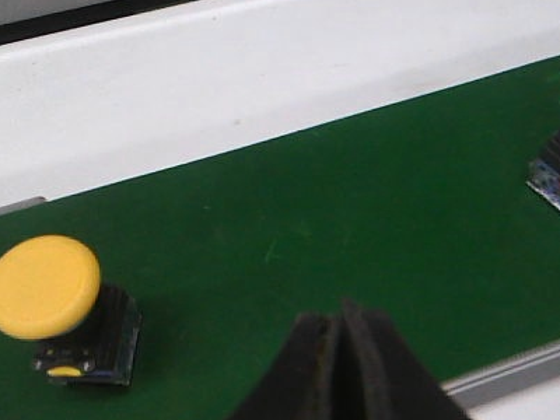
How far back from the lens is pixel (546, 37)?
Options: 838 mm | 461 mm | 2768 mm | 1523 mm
461 mm
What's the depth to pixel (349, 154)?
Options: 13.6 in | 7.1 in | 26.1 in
13.6 in
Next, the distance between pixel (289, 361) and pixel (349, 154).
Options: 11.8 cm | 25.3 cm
25.3 cm
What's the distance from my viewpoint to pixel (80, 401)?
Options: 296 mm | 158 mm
296 mm
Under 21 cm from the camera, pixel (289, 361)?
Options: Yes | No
Yes
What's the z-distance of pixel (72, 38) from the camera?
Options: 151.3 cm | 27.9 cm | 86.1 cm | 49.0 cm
49.0 cm
